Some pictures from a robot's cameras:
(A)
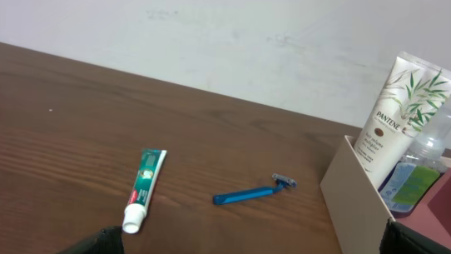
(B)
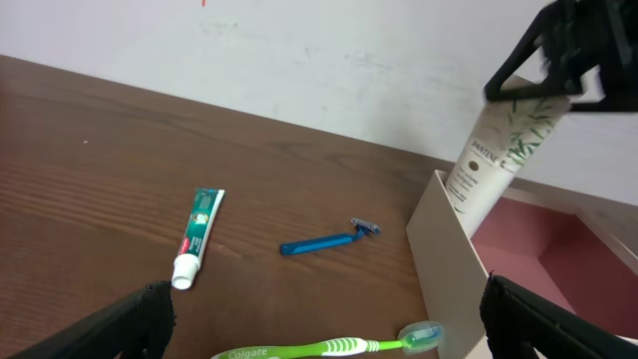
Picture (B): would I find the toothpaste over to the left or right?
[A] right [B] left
[B] left
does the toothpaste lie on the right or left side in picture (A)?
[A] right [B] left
[B] left
